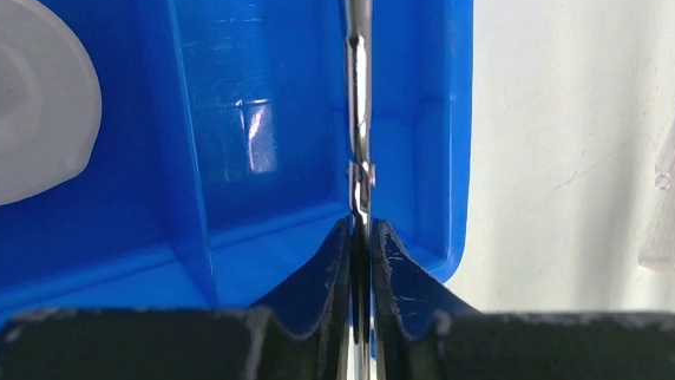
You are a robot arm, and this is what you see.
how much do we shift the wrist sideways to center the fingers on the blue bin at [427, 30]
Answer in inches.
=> right 0.9
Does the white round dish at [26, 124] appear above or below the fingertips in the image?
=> above
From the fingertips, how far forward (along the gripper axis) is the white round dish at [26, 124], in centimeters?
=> 2.0
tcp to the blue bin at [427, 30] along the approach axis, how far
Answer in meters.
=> 0.060
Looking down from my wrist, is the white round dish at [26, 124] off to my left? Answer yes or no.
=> yes
